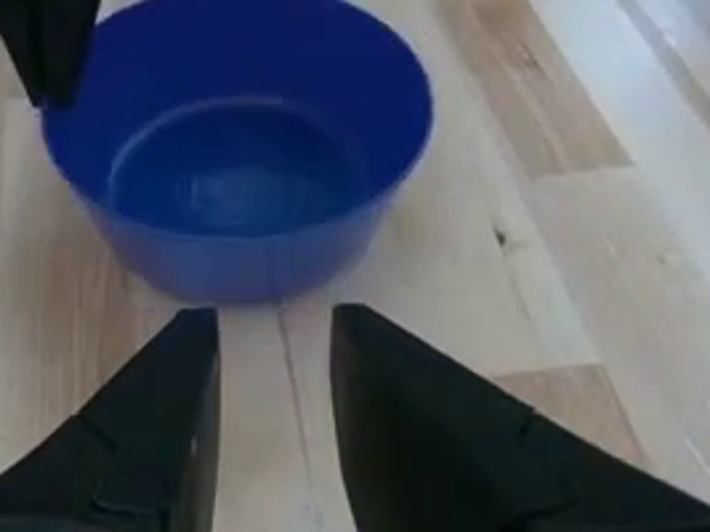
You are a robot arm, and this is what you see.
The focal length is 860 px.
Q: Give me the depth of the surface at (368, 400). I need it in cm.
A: Around 9.2 cm
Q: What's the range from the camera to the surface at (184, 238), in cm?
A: Around 22.3 cm
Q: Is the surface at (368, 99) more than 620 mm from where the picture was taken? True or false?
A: False
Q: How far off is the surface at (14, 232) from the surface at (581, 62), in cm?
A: Around 22.6 cm
